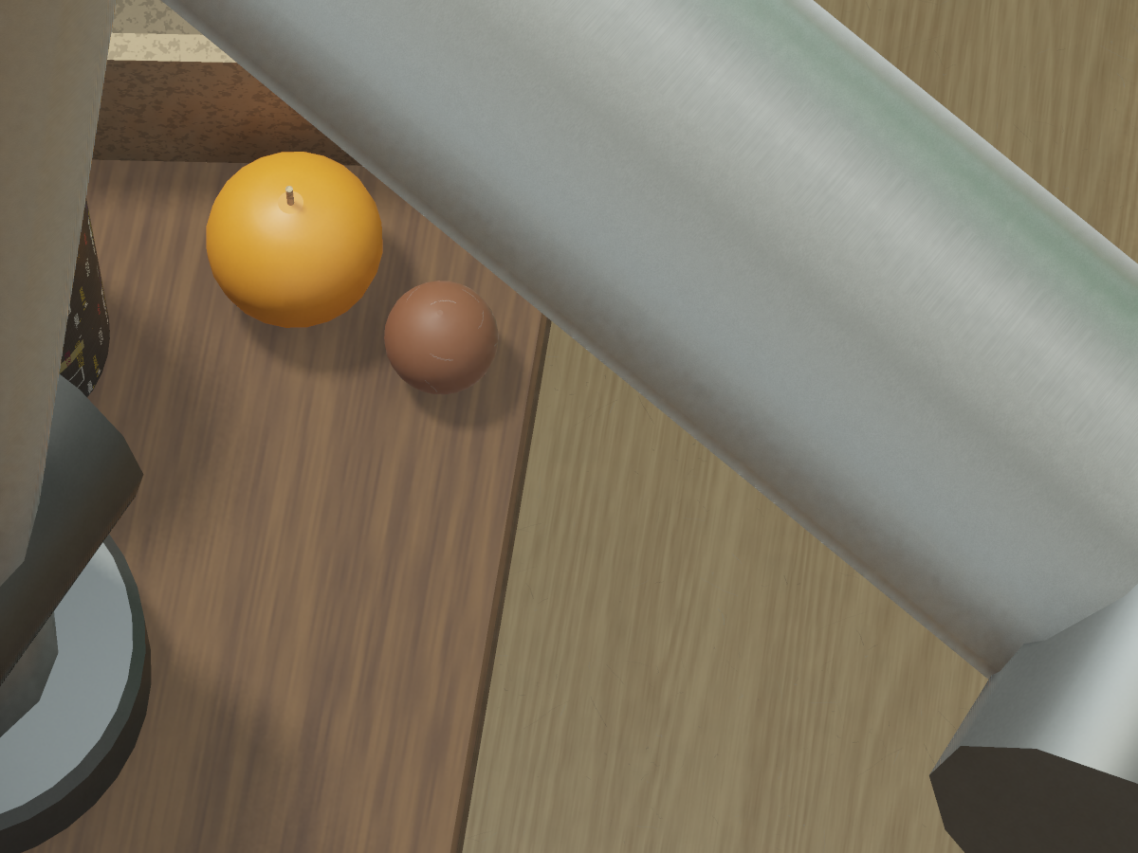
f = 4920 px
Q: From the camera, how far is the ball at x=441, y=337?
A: The depth is 1.70 m.
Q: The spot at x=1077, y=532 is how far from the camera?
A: Around 0.93 m.
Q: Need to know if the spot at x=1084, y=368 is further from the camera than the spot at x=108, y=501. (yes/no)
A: no
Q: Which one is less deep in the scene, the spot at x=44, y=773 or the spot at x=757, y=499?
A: The spot at x=44, y=773 is in front.
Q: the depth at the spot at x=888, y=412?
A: I'd estimate 0.94 m.
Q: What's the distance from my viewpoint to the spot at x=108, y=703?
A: I'd estimate 1.64 m.
